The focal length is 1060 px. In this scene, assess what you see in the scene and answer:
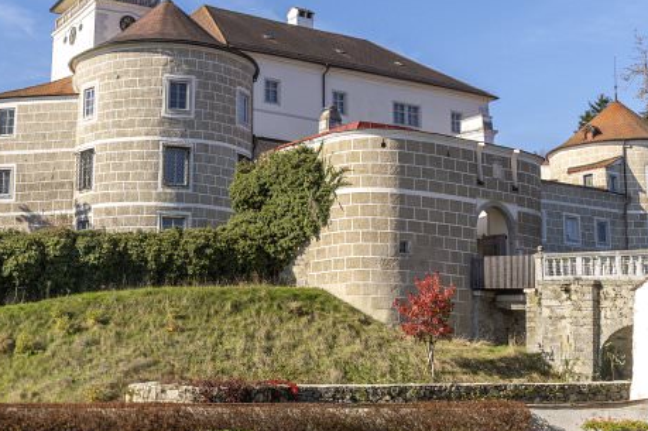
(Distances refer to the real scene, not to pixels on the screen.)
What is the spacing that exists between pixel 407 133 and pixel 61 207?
16318 millimetres

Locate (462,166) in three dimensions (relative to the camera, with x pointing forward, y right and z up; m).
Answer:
(36.10, 4.59, 1.67)

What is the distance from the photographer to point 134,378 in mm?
27956

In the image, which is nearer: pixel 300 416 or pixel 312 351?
pixel 300 416

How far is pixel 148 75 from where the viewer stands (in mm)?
39544

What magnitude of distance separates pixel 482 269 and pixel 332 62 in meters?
17.3

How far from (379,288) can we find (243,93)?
11981 millimetres

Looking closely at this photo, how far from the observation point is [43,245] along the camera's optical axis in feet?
116

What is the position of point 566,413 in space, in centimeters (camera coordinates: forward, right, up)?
(2211, 480, -392)

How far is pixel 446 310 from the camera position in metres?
30.0

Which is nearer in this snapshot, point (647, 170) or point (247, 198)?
point (247, 198)

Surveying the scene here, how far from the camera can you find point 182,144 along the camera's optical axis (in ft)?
129

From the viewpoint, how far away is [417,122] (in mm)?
52317

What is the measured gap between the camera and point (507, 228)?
38.7m

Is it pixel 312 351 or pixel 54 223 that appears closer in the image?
pixel 312 351

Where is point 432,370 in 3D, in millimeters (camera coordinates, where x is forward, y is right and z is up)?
(30184, 2967, -4278)

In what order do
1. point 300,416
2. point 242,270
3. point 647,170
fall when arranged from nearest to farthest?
point 300,416, point 242,270, point 647,170

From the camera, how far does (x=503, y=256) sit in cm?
3516

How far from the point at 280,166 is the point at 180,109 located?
513cm

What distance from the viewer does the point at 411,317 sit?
100 feet

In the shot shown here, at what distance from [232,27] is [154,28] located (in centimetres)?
885

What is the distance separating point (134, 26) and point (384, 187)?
13947 millimetres

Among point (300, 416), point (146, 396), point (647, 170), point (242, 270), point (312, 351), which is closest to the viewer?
point (300, 416)
